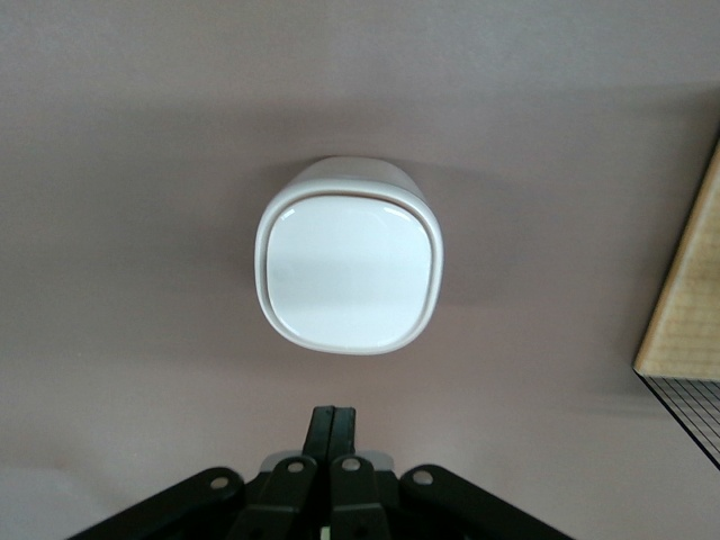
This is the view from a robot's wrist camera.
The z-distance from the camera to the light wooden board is eighteen inches.
